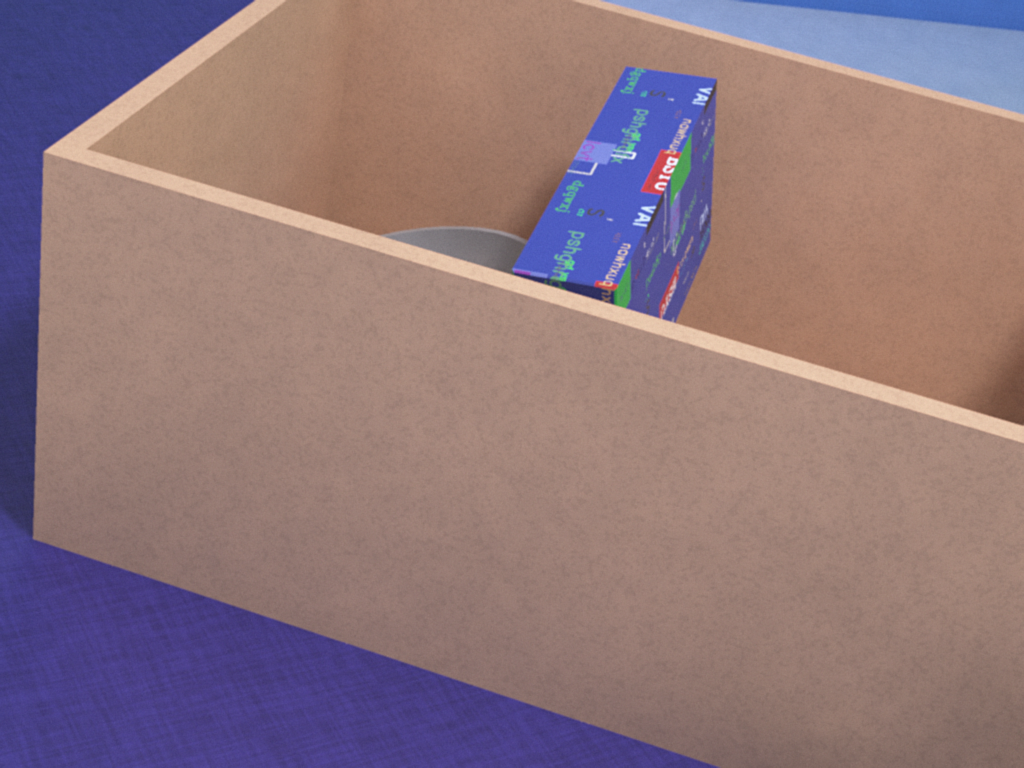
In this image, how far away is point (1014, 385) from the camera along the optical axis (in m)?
0.820

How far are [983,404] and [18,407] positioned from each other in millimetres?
470

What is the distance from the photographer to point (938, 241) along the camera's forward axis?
79.4 cm

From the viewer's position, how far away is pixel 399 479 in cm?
58.6

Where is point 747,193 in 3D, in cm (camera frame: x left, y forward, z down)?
(-11.6, 80.9, -9.4)

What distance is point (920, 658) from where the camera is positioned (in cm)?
56.3

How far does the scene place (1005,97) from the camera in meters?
3.793

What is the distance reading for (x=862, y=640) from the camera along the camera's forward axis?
56.6cm

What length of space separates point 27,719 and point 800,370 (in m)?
0.292

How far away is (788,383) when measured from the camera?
0.525m

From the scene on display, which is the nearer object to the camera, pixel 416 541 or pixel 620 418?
pixel 620 418

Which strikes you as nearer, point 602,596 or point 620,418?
point 620,418

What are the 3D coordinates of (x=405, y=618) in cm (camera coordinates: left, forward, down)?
(4.0, 61.7, 8.8)

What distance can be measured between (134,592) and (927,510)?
302 millimetres

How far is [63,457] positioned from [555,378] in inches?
7.99

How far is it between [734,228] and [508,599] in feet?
0.962

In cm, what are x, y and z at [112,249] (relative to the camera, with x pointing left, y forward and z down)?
(13.9, 57.1, -4.7)

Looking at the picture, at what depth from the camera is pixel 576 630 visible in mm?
598

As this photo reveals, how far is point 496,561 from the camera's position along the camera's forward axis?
23.31 inches

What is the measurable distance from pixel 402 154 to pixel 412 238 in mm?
78
